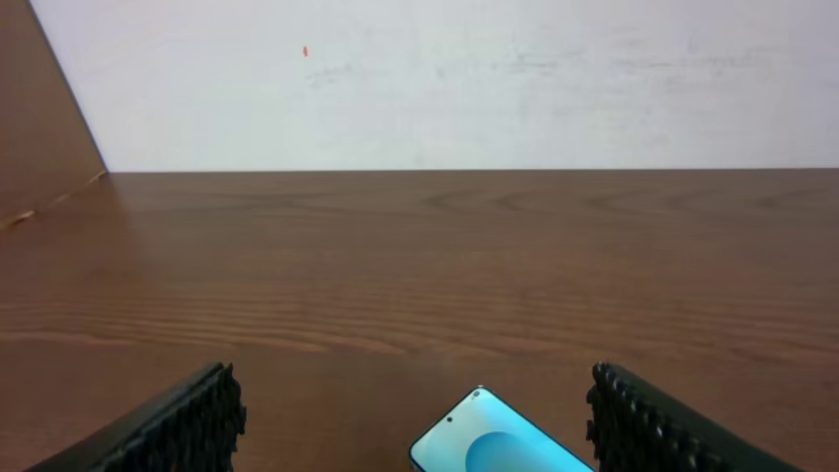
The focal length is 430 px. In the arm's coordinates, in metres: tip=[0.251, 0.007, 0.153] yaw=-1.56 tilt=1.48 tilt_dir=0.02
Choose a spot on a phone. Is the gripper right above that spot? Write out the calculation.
Phone: pixel (504, 443)
Going straight down, the gripper lands: below the image
Gap right in the image ≈ 0.044 m
Gap up in the image ≈ 0.087 m
Image right, in the arm's axes = (cos(yaw), sin(yaw)) = (cos(-1.56), sin(-1.56)) = (0.011, -1.000)
Image up, in the arm's axes = (-sin(yaw), cos(yaw)) = (1.000, 0.011)
Move = gap right × image right + gap up × image up = 0.044 × (0.011, -1.000) + 0.087 × (1.000, 0.011) = (0.087, -0.043) m
New position = tip + move = (0.251, 0.007) + (0.087, -0.043) = (0.338, -0.036) m
Distance to move = √(0.087² + (-0.043)²) = 0.097 m
Lined up (within 0.02 m)? 0.097 ≥ 0.02, so no
